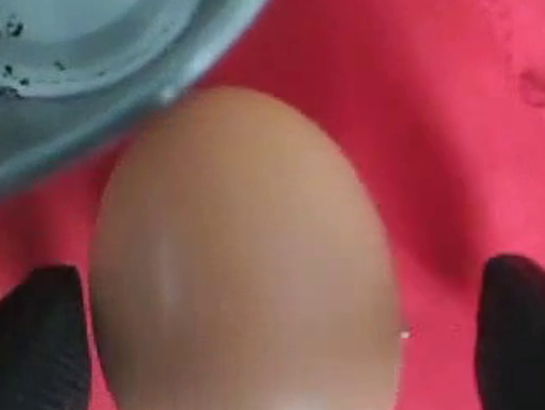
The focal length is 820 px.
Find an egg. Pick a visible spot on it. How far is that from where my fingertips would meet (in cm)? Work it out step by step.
Where the fingertips would meet: pixel (281, 322), depth ≈ 12.0 cm
Egg: pixel (239, 292), depth ≈ 9.8 cm
Ahead = object depth - fingertip depth = 9.8 - 12.0 = -2.2 cm
Right of the fingertips ≈ -0.5 cm
Down from the fingertips ≈ -1.0 cm
Straight-line distance = √(ahead² + right² + down²) = √((-2.2)² + (-0.5)² + (-1.0)²) = 2.5 cm
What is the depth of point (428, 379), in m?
0.14
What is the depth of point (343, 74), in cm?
13.7
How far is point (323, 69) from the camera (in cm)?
13.7
